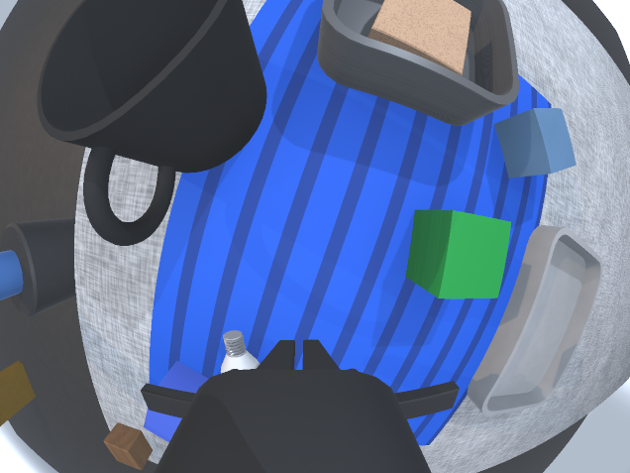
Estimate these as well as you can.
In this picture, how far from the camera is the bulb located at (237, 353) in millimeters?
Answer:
127
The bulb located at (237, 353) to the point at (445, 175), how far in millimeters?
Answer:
163
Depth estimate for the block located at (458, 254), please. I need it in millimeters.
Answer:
103
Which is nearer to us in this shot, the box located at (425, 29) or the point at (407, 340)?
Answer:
box located at (425, 29)
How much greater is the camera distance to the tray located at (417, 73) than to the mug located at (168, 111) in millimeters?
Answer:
37
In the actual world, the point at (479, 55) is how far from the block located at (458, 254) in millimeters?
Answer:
152
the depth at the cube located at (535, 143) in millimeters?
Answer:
107
